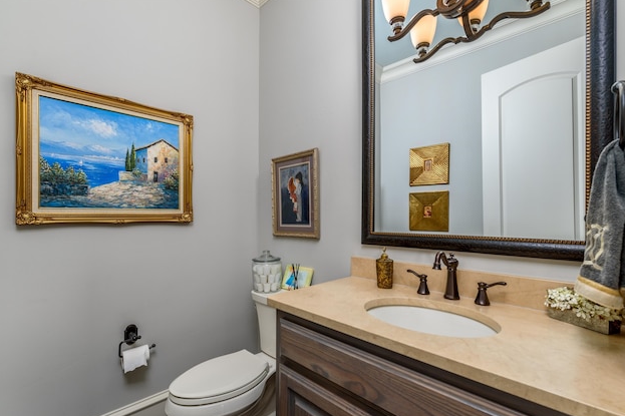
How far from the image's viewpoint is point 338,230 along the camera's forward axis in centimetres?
155

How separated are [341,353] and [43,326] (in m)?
1.37

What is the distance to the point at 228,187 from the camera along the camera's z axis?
1.92 m

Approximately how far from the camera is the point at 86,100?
138cm

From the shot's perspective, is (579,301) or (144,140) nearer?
(579,301)

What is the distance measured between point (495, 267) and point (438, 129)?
58cm

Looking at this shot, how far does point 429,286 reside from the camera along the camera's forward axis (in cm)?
118

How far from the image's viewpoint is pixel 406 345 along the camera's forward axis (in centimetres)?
69

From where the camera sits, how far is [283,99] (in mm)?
1877

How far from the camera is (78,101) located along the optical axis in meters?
1.36

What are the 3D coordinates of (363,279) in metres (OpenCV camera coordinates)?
(0.25, 0.34, 1.39)

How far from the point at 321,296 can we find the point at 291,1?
1816mm

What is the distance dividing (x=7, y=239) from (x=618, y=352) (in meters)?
2.04

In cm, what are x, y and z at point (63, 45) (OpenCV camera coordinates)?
(-115, -75, 133)

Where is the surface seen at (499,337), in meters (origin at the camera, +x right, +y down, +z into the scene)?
(0.47, 0.33, 0.73)

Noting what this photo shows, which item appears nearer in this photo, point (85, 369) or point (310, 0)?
point (85, 369)

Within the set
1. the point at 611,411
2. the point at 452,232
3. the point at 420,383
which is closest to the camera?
the point at 611,411

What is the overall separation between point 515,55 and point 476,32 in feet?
0.60

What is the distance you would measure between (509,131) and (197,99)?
5.39 ft

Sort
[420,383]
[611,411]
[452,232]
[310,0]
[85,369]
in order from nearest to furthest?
[611,411], [420,383], [452,232], [85,369], [310,0]

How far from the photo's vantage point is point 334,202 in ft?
5.16

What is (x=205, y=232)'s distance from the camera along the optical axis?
1804mm

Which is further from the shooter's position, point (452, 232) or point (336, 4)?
point (336, 4)
